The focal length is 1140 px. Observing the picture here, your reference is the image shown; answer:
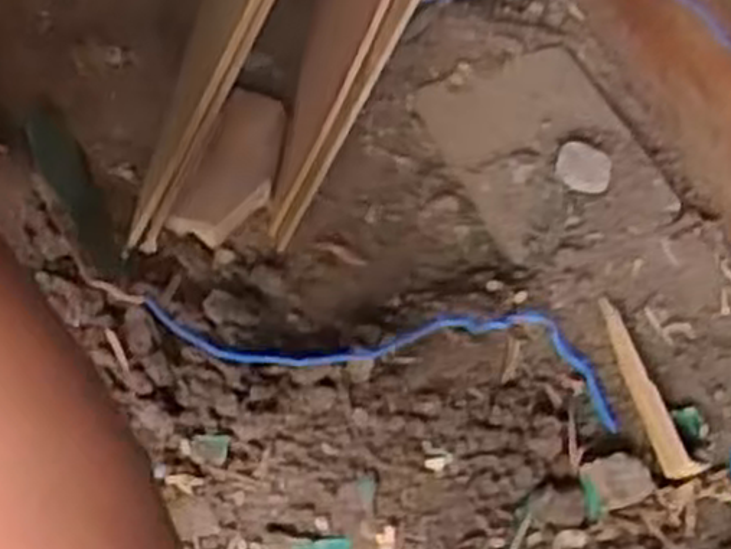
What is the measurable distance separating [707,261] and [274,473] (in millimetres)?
217

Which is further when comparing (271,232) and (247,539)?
(271,232)

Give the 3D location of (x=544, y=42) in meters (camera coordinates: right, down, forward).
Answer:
(0.092, -0.120, 0.589)

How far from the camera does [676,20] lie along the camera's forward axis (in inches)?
20.67

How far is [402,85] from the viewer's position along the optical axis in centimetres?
58.2

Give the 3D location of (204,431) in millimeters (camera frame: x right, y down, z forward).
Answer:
(-64, 62, 449)

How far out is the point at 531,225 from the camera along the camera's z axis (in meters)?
0.517

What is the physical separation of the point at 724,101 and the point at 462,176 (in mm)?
123

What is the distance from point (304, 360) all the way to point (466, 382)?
68 mm

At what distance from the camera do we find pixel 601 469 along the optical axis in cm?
45.9

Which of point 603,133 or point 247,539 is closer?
point 247,539

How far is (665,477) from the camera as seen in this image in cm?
46.9

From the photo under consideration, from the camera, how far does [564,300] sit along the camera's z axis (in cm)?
49.4

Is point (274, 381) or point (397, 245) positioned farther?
point (397, 245)

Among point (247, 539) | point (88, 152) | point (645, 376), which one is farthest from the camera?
point (88, 152)

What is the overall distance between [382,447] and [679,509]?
0.122m

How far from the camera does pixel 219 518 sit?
1.443ft

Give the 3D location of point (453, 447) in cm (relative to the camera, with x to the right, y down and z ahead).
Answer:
(3.5, 6.9, 45.7)

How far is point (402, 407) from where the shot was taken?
458mm

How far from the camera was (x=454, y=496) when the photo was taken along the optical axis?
1.488 feet

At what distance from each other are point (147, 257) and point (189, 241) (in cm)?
2.2

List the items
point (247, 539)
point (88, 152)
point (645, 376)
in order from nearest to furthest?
1. point (247, 539)
2. point (645, 376)
3. point (88, 152)

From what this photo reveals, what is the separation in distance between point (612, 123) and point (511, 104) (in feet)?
0.162
